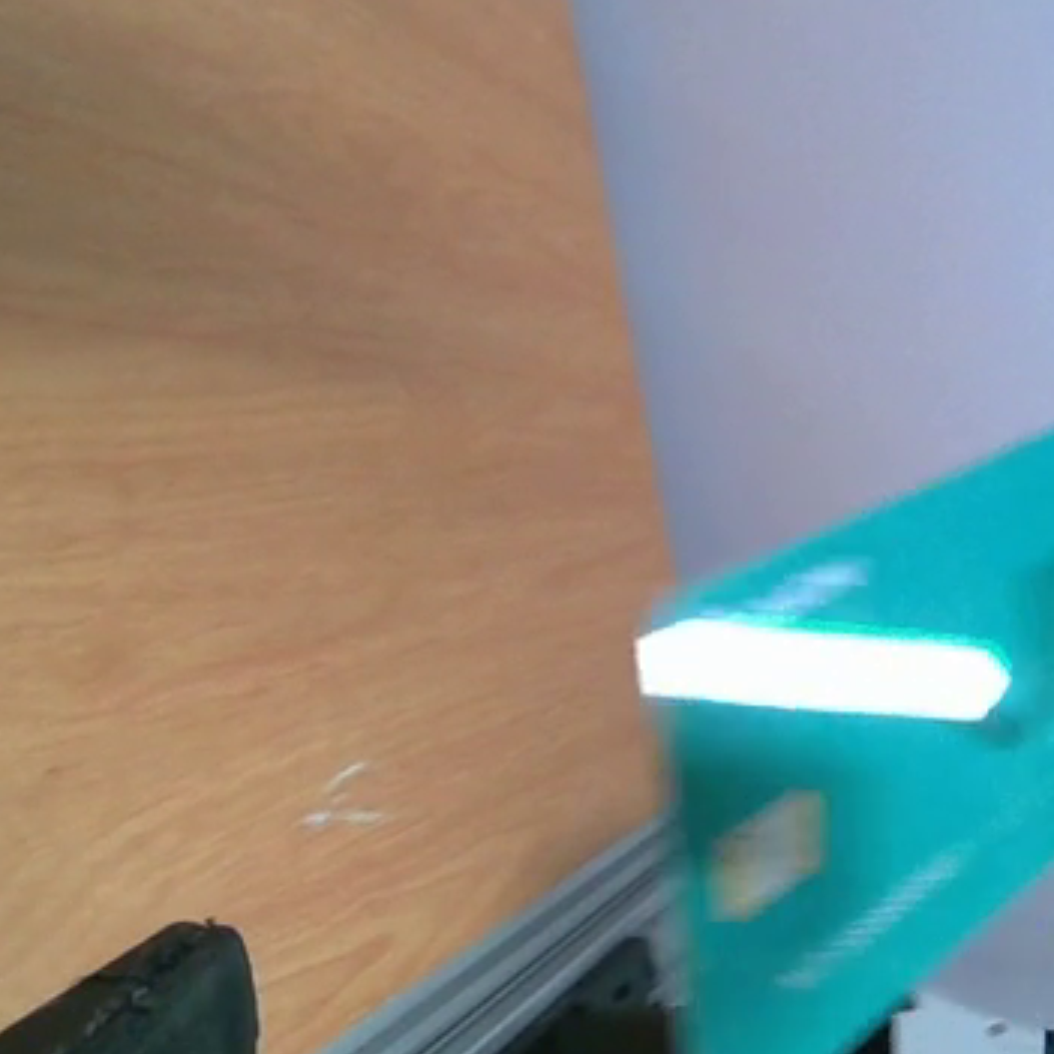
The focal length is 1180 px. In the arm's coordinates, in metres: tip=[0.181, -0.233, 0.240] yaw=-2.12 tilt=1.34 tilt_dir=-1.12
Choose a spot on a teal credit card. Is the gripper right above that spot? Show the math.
Teal credit card: at (887, 704)
Going straight down, the gripper lands at: (649, 993)
Error right in the image ≈ 0.004 m
Error up in the image ≈ 0.024 m
Image right, in the arm's axes = (cos(yaw), sin(yaw)) = (cos(-2.12), sin(-2.12)) = (-0.522, -0.853)
Image up, in the arm's axes = (-sin(yaw), cos(yaw)) = (0.853, -0.522)
Move = error right · image right + error up · image up = 0.004 · (-0.522, -0.853) + 0.024 · (0.853, -0.522) = (0.018, -0.016) m
Goal = tip + move = (0.181, -0.233) + (0.018, -0.016) = (0.199, -0.249) m
Distance to move = √(0.018² + (-0.016)²) = 0.024 m
Lined up (within 0.02 m)? 0.024 ≥ 0.02, so no
